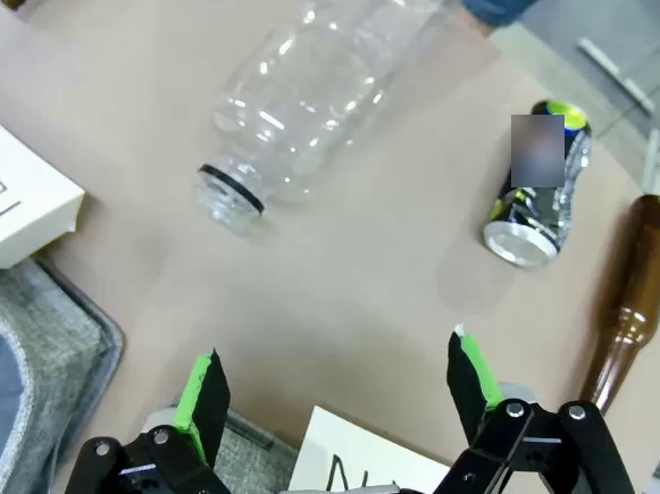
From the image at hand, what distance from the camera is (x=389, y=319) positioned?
10.18 inches

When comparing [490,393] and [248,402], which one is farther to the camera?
[248,402]

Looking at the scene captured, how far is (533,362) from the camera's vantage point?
270 mm

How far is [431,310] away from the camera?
263 mm

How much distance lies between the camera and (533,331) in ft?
0.897

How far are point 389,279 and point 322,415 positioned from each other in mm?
95

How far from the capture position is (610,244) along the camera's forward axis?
29.5cm

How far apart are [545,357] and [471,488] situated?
243mm

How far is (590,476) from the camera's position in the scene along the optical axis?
0.069m

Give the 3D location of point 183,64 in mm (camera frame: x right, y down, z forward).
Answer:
(-102, -129, 259)

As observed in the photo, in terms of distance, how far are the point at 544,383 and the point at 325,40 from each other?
0.984 feet

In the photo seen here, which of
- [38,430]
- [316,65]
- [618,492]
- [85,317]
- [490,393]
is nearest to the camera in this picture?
[618,492]

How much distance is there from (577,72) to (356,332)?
1.977 metres

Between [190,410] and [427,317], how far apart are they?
0.188 metres

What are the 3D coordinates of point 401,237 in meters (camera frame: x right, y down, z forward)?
(0.046, -0.006, 0.266)

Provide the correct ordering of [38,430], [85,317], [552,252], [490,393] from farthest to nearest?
[552,252]
[85,317]
[38,430]
[490,393]

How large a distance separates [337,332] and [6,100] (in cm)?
30.5

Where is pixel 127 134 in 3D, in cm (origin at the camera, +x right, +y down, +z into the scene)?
(-13.4, -7.6, 24.8)

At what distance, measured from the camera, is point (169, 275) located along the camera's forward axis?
0.793 feet

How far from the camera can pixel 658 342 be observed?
295 mm

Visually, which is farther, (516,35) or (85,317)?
(516,35)

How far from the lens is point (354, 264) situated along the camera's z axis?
26.0 cm

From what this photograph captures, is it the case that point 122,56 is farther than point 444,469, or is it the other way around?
point 122,56
